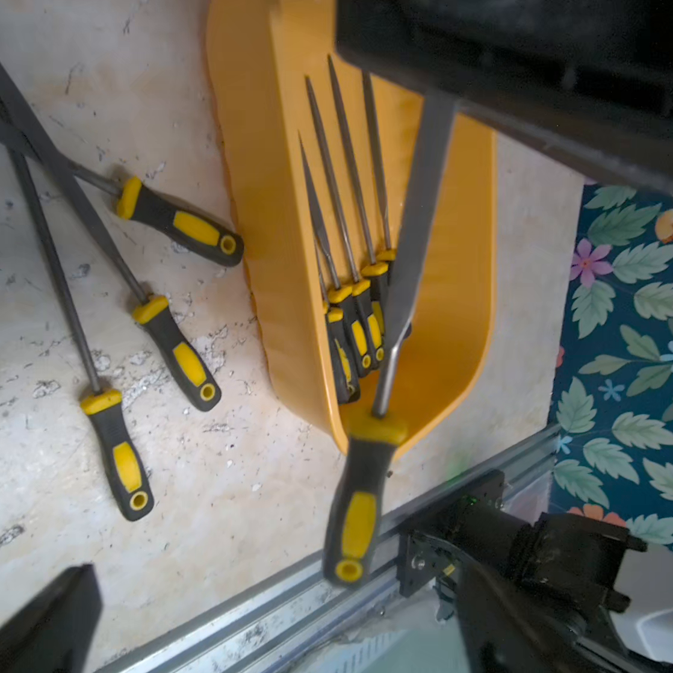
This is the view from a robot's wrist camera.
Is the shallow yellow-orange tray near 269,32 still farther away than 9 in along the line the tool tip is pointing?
no
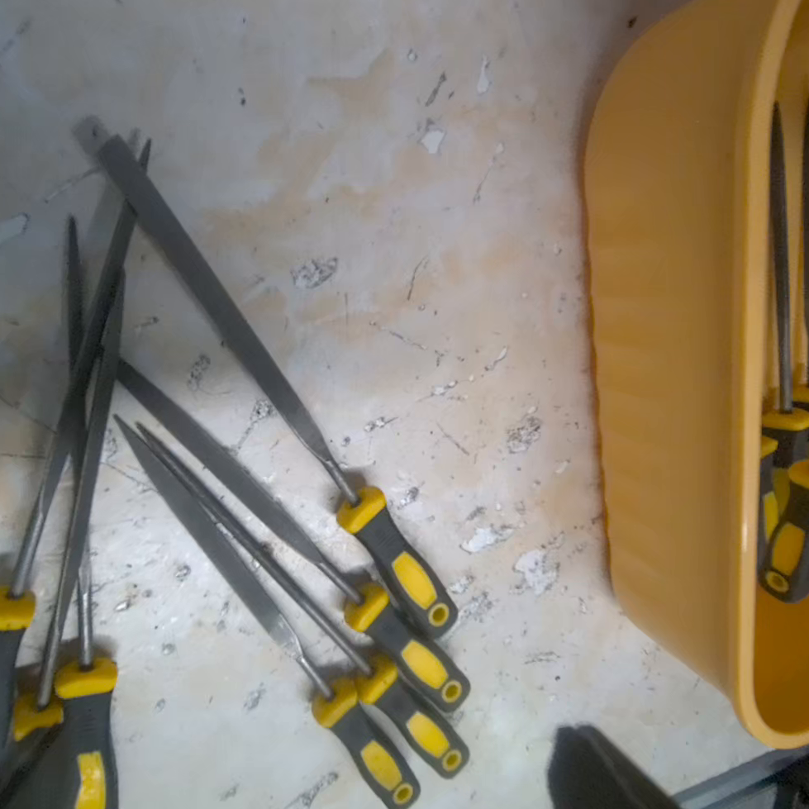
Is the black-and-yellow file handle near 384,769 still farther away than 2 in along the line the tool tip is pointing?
yes
